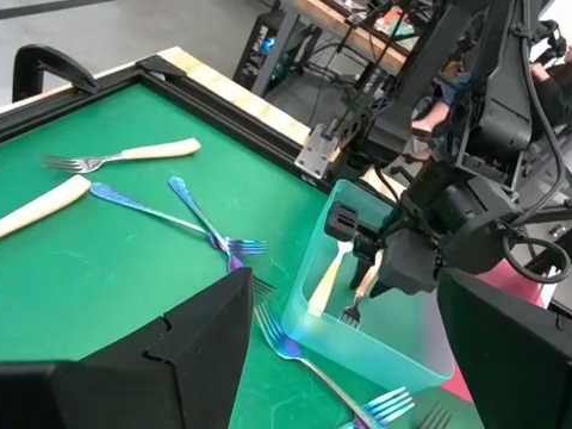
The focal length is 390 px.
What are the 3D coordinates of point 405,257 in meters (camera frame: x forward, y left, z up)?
(0.383, -0.121, -0.044)

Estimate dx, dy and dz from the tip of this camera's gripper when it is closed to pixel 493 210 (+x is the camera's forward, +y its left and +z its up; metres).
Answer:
(0.206, -0.159, 0.024)

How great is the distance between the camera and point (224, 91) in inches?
28.47

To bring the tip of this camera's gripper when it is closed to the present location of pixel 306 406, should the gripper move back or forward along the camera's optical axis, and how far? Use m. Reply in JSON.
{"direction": "forward", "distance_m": 0.254}

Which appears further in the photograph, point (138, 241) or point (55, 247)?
point (138, 241)

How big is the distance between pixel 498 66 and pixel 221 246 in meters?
0.344

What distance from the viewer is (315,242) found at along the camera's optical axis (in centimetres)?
50.6

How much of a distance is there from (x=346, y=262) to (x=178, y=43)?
257.2 centimetres

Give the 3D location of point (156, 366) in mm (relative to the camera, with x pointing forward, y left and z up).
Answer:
(58, 19, -22)

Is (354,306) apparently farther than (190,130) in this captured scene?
No

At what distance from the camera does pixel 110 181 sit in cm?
45.4

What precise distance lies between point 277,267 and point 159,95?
1.131 ft

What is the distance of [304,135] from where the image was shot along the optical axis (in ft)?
2.420

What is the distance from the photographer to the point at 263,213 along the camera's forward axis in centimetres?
53.2

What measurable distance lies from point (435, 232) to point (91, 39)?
7.951 ft

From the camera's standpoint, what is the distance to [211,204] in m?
0.499

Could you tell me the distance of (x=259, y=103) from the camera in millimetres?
756

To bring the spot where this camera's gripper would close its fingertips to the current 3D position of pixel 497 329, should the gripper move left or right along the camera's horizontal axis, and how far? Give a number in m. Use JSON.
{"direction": "right", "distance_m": 0.025}

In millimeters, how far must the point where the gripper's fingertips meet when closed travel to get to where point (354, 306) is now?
384

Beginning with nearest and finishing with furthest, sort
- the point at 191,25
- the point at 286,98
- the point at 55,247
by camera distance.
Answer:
the point at 55,247, the point at 286,98, the point at 191,25

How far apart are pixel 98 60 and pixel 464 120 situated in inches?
87.86

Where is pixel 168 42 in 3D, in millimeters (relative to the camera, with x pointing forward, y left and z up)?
(2596, 769, 1134)

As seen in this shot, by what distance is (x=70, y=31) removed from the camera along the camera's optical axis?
2.180 m

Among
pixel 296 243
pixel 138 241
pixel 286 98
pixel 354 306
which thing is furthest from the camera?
pixel 286 98

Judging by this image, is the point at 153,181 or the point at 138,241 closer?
the point at 138,241

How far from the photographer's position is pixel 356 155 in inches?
23.68

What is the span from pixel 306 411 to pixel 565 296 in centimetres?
298.8
